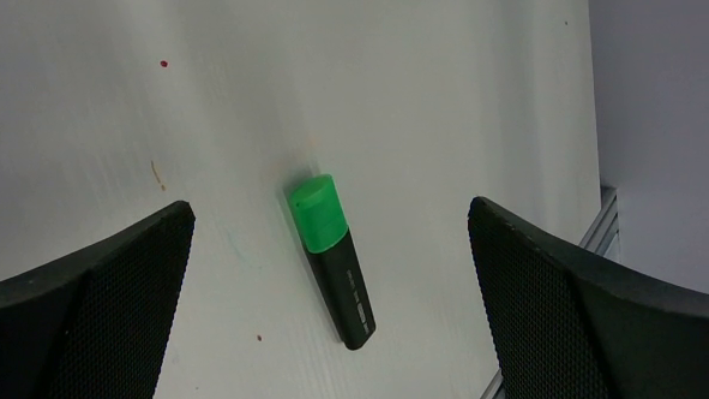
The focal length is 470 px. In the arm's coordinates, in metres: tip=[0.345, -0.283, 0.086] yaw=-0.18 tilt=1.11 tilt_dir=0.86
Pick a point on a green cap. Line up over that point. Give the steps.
Green cap: at (316, 208)
Where the gripper would land: (200, 194)
Gap right in the picture ~ 0.056 m
Gap up in the picture ~ -0.009 m
Picture right, in the arm's axes = (cos(yaw), sin(yaw)) = (cos(-0.18), sin(-0.18)) = (0.984, -0.179)
Picture up, in the arm's axes = (-sin(yaw), cos(yaw)) = (0.179, 0.984)
Move = gap right * picture right + gap up * picture up = 0.056 * (0.984, -0.179) + (-0.009) * (0.179, 0.984) = (0.053, -0.019) m
Target = tip + move = (0.345, -0.283) + (0.053, -0.019) = (0.398, -0.302) m
Distance to move = sqrt(0.053**2 + (-0.019)**2) = 0.056 m
Lined up already (within 0.02 m)? 0.056 >= 0.02, so no
